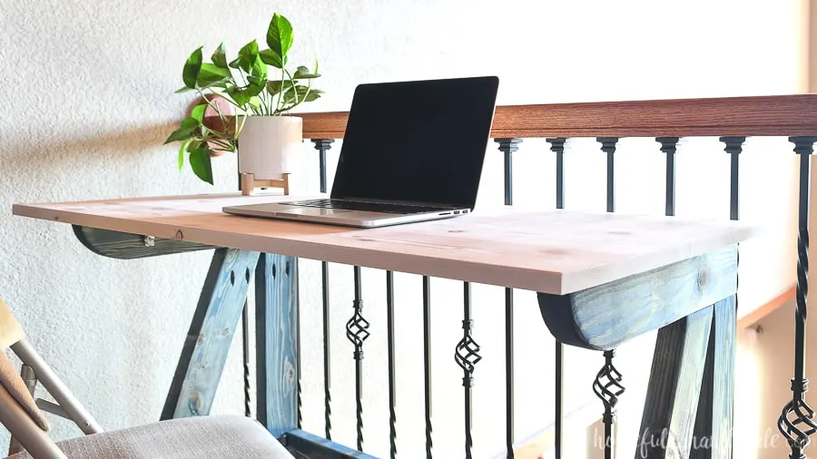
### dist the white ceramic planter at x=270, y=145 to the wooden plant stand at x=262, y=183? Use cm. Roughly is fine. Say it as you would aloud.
nine centimetres

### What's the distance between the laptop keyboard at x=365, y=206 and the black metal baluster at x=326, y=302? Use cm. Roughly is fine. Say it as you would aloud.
seventy-six centimetres

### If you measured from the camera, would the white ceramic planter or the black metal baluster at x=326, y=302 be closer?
the white ceramic planter

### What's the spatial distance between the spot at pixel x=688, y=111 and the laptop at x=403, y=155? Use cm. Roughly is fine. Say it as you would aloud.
fifty centimetres

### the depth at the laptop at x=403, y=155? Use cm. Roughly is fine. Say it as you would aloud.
two hundred five centimetres

